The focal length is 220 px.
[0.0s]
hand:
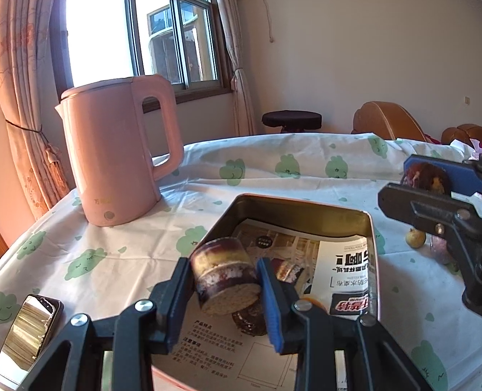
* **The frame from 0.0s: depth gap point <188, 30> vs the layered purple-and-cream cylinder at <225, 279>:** 1.47 meters
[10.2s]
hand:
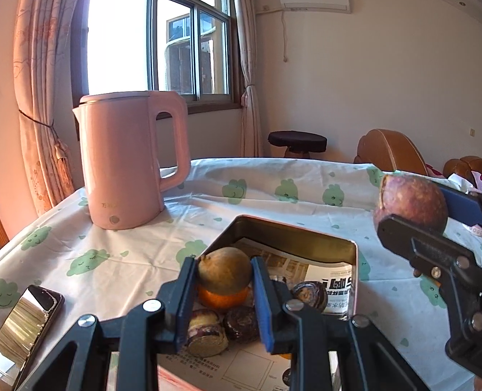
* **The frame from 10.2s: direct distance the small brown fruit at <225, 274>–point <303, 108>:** 2.53 meters
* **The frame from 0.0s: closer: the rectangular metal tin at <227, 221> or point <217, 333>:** Point <217, 333>
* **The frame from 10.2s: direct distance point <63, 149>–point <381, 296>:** 0.98 meters
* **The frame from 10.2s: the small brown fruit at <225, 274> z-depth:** 0.10 meters
